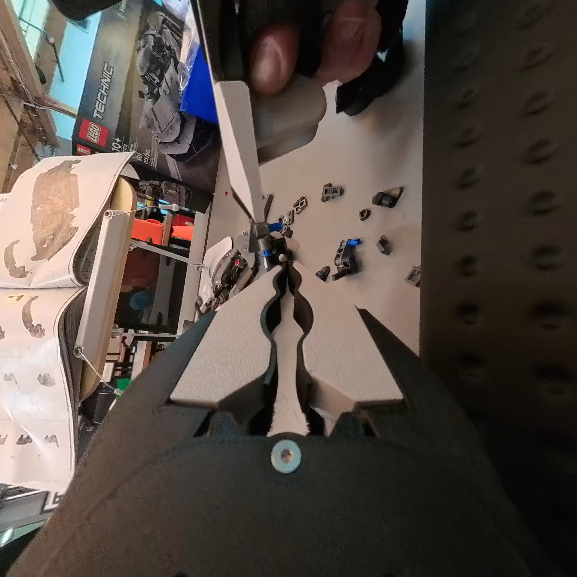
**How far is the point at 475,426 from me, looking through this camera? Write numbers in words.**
Ten centimetres

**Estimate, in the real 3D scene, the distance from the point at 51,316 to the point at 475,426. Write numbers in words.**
Forty-three centimetres

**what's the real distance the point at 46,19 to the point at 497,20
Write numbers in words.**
Eight hundred eleven centimetres

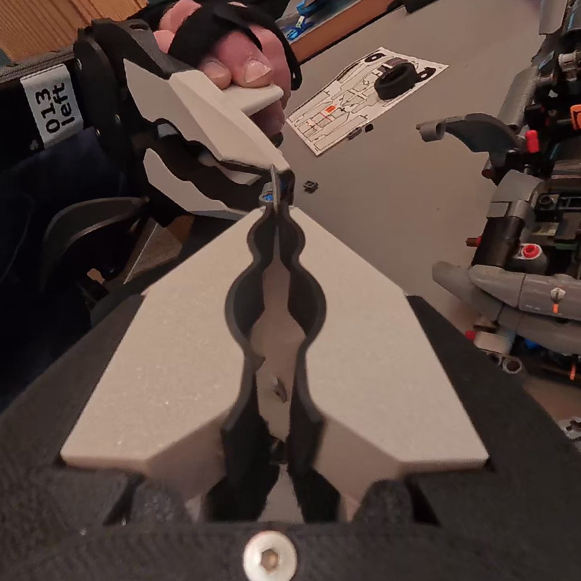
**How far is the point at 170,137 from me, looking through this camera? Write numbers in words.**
Twenty-two centimetres

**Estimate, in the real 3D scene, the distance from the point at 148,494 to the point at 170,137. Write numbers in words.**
Twenty centimetres

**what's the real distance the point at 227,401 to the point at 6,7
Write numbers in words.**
Seventy-seven centimetres

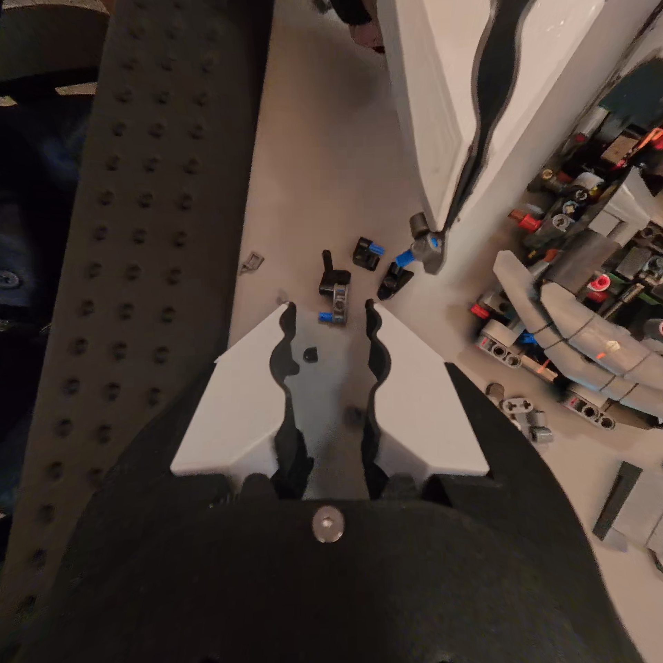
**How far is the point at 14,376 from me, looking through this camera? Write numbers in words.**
Twenty-one centimetres

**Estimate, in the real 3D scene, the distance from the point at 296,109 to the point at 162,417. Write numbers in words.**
Twenty centimetres

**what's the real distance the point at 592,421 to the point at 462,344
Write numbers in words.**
Seven centimetres

